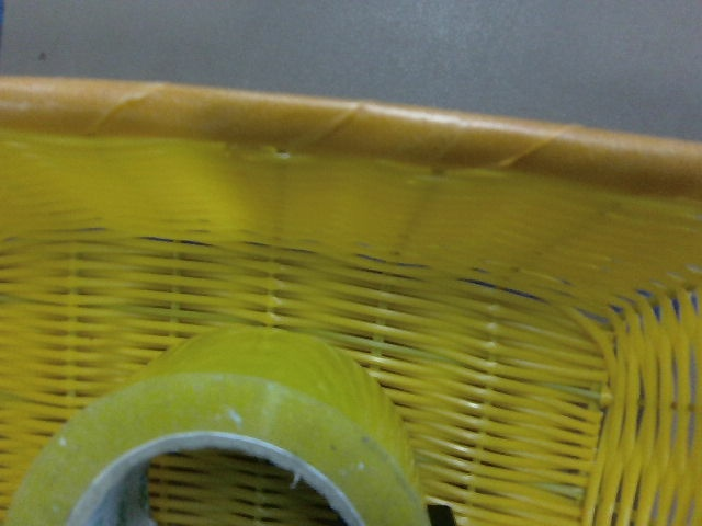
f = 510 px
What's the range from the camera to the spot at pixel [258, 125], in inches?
4.3

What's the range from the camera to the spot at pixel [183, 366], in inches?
4.6

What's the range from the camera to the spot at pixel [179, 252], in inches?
6.7

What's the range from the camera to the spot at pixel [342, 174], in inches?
4.7

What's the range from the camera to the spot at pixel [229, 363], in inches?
4.8

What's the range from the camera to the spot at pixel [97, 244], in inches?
6.7

